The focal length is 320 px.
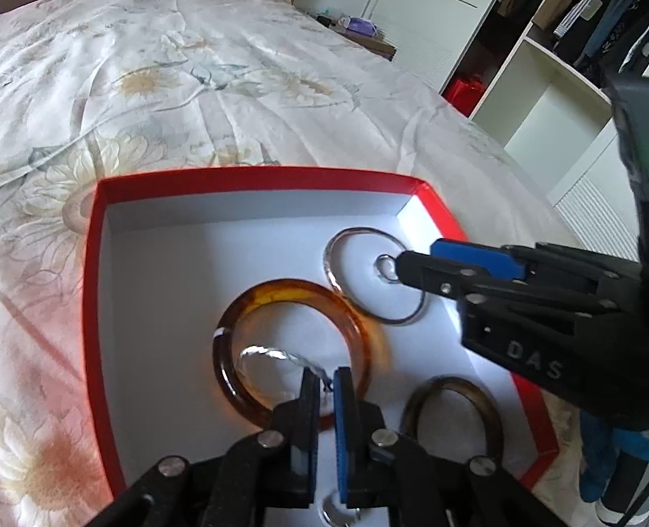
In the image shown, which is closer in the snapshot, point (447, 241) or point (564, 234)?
point (447, 241)

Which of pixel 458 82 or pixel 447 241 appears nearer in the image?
pixel 447 241

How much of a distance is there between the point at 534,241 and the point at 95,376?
36.5 centimetres

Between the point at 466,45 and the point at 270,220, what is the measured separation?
4.790ft

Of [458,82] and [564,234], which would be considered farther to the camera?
[458,82]

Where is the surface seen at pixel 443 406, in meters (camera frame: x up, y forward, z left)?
(-0.079, 0.156, -0.067)

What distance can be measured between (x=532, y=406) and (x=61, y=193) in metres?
0.33

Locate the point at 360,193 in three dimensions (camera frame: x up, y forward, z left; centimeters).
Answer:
(4.5, 20.2, -2.3)

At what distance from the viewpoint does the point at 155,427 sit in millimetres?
104

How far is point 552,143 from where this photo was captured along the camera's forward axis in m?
1.29

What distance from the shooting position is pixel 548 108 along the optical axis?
1.24 metres

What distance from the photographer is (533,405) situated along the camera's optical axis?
5.69 inches

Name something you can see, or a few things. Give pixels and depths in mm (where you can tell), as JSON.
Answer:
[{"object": "floral bedspread", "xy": [227, 73], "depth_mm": 321}, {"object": "twisted silver bracelet", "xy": [268, 353]}, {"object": "red box", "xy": [94, 307], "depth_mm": 98}, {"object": "dark bangle", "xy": [455, 400]}, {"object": "amber bangle", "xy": [289, 291]}]

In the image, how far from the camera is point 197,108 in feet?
0.83

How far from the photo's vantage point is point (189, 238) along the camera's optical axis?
160mm

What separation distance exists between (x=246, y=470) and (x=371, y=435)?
3.4 centimetres

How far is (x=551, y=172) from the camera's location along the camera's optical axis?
133.6 centimetres

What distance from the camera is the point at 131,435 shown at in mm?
97
